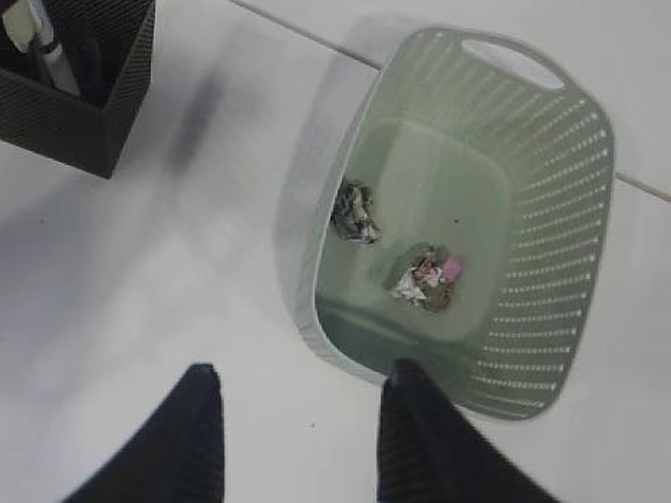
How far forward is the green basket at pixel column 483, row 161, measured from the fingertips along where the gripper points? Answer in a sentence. For the fingertips to be even with the green basket at pixel column 483, row 161, the arm must advance 368 mm.
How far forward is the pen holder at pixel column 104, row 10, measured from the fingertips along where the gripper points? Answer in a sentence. For the fingertips to be even with the pen holder at pixel column 104, row 10, the arm must advance 301 mm.
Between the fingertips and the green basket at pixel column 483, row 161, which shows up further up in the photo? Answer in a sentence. In the photo, the green basket at pixel column 483, row 161 appears further up.
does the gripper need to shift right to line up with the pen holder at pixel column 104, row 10 No.
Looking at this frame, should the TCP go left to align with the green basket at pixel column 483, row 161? No.
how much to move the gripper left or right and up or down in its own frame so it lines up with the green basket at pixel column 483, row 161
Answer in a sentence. In the gripper's own frame, pointing the fingers straight at the green basket at pixel column 483, row 161 calls for a shift of 135 mm right and 85 mm down.
